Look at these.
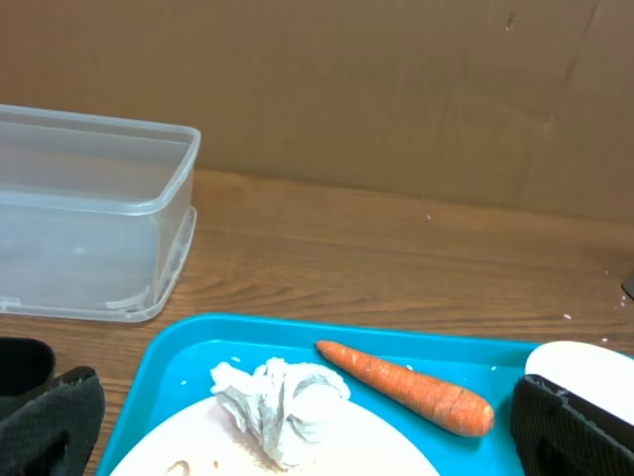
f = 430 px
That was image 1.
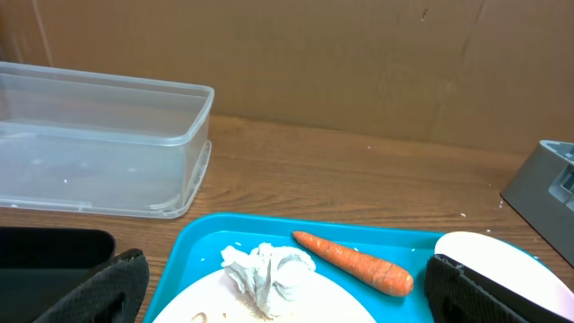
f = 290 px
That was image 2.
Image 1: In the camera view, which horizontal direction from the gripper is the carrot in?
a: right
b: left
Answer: a
